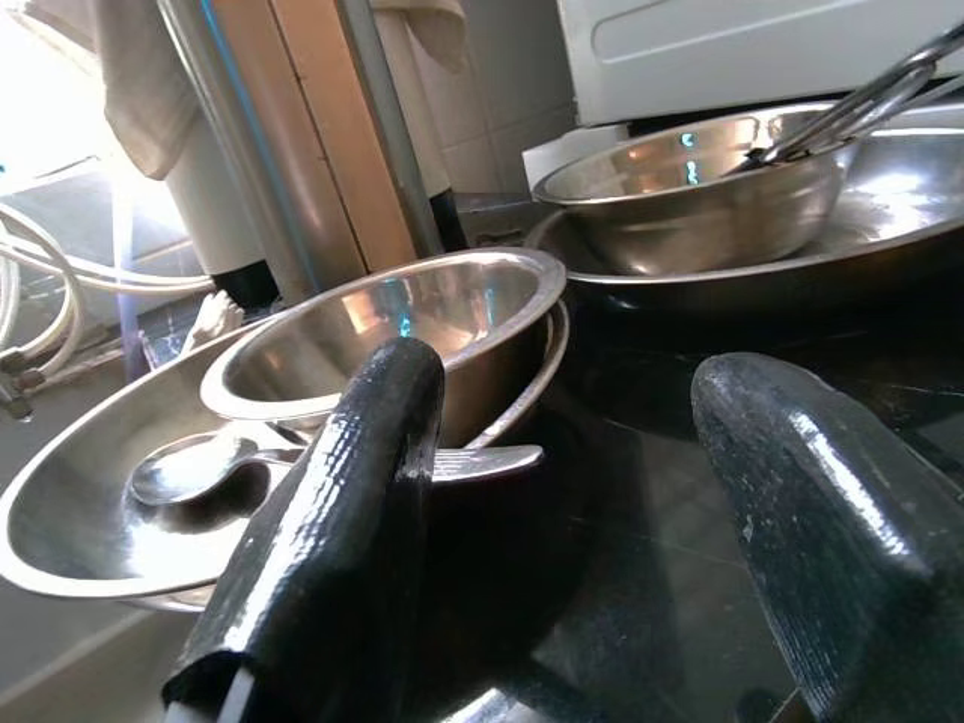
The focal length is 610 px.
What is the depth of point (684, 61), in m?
0.44
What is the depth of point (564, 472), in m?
0.17
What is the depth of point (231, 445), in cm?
21.8
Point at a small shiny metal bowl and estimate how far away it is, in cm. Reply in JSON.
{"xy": [654, 210], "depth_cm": 23.1}
